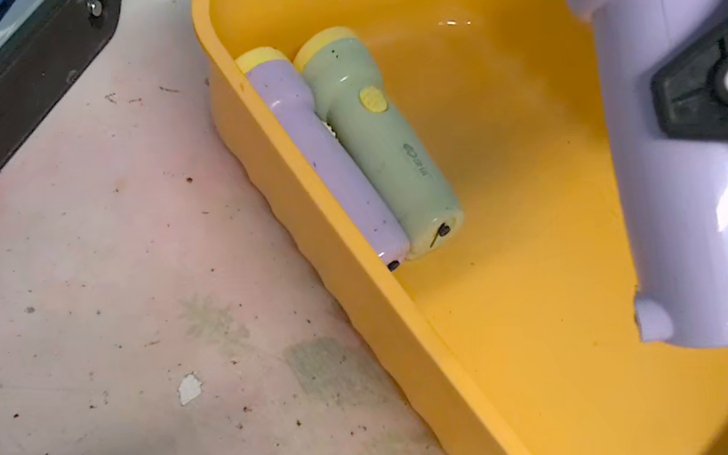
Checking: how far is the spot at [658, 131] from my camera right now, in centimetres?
Approximately 15.1 cm.
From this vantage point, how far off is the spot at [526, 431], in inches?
11.0 in, roughly.
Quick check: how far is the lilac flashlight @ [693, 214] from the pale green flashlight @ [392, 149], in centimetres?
Estimated: 16.9 cm.
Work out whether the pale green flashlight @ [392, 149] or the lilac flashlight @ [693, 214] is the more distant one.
The pale green flashlight, by depth.
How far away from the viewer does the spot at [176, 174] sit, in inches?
Roughly 12.3 in.
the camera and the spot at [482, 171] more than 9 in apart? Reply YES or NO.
YES
